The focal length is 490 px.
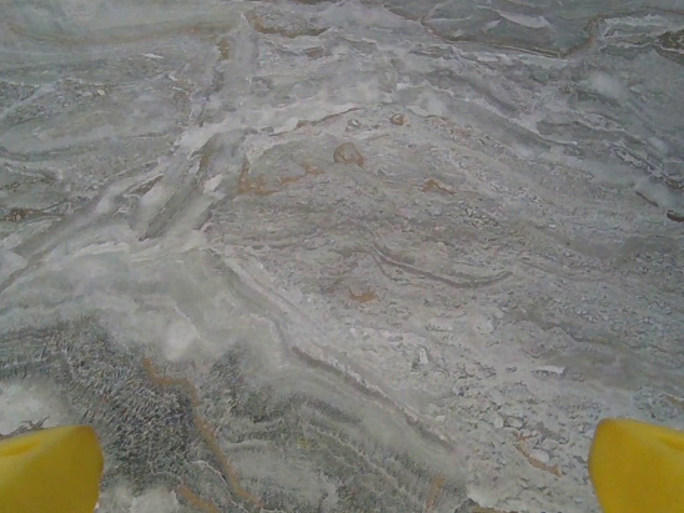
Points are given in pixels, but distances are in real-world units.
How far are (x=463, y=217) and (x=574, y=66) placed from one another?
12.8 centimetres

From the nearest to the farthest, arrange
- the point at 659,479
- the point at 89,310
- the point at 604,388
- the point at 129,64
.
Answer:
1. the point at 659,479
2. the point at 604,388
3. the point at 89,310
4. the point at 129,64

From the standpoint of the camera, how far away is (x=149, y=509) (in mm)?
136

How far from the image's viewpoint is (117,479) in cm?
14.1

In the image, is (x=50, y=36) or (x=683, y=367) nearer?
(x=683, y=367)

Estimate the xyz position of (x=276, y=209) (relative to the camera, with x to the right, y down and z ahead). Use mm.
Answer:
(-27, -20, 204)

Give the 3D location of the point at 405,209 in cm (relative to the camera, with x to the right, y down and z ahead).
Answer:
(2.6, -1.9, 20.3)

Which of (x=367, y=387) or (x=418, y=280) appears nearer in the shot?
(x=367, y=387)

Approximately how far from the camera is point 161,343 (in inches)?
6.60

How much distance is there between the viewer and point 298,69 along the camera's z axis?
0.264 metres

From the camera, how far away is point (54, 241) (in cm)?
19.5

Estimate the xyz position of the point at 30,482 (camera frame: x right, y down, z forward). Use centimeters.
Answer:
(-4.8, 3.5, 7.3)

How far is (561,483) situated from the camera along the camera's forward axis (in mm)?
139

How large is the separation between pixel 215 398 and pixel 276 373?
0.069ft

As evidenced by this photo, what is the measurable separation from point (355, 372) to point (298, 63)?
0.594ft

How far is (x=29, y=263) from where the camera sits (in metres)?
0.189

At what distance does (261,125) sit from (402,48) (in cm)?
9.7

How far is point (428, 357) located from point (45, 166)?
0.190 meters

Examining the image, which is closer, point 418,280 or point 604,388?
point 604,388

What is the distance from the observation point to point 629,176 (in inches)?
8.36

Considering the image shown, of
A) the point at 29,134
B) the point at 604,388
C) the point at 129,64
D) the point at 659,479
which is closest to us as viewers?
the point at 659,479

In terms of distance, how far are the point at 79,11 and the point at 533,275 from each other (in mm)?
313

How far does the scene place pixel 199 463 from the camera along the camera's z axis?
0.143 m
